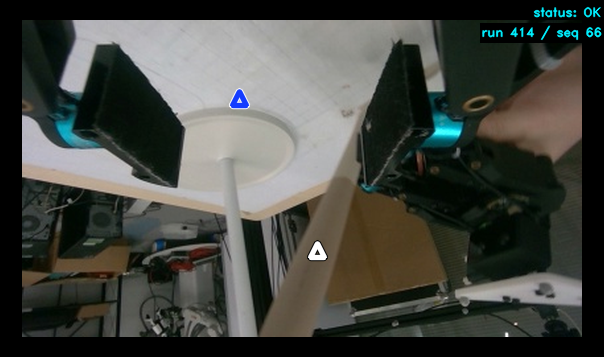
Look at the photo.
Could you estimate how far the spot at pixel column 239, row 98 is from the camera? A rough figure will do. Close to 33 centimeters.
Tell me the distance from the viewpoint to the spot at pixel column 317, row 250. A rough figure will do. The depth is 12 centimeters.
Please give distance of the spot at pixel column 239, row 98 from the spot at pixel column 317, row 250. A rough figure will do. roughly 26 centimeters
